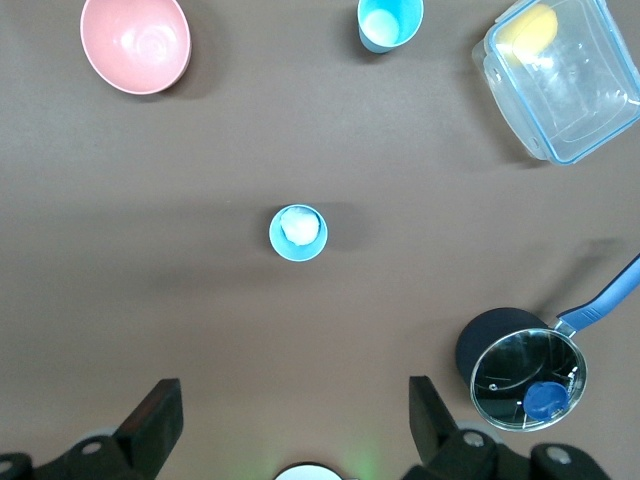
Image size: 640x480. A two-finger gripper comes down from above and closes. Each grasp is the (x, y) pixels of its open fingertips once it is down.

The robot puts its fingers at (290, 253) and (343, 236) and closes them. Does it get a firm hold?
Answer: No

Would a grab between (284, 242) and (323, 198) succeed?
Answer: No

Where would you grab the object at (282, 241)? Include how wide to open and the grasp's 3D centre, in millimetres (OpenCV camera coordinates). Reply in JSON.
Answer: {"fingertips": [[292, 263], [328, 217]], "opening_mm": 89, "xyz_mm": [-18, -1, 572]}

